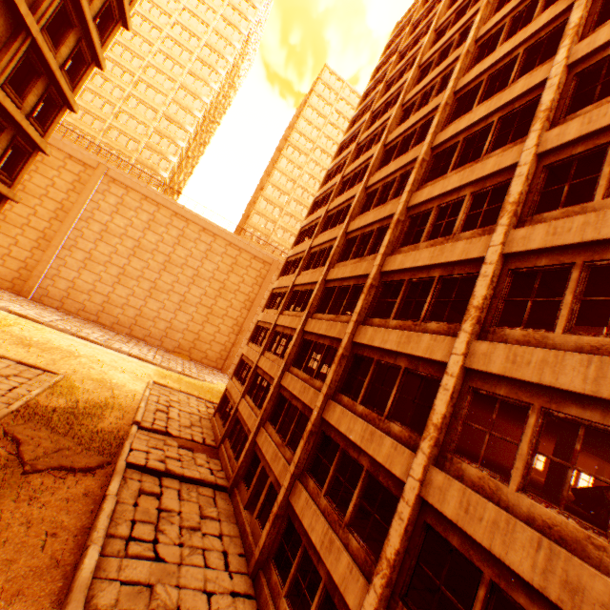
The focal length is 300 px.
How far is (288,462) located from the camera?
12016 millimetres

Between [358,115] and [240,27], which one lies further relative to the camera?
[240,27]

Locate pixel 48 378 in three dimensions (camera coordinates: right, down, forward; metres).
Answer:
(-16.75, 4.82, 19.89)

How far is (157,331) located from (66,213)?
17.6 metres

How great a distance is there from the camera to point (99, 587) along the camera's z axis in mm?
7840

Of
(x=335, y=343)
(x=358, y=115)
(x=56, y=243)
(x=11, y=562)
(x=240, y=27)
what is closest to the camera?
(x=11, y=562)

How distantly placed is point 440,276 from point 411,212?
425 centimetres

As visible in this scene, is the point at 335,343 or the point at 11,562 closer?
the point at 11,562

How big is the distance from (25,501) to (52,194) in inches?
1534

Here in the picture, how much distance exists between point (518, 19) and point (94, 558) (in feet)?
80.7

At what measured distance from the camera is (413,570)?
20.6 feet

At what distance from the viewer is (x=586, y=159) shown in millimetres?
7922

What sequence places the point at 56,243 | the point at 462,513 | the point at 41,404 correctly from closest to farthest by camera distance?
the point at 462,513, the point at 41,404, the point at 56,243

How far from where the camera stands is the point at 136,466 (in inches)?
534

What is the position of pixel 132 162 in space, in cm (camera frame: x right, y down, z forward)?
(-2685, -2212, 4734)

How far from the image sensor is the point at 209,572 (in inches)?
385

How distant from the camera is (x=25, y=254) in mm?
35438

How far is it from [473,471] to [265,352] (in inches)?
617

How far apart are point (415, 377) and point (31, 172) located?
153 ft

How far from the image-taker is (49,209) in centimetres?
3625

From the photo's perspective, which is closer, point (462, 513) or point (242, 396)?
point (462, 513)

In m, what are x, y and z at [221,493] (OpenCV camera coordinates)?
(-4.01, 9.06, 14.67)

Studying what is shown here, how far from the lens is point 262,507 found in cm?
1234
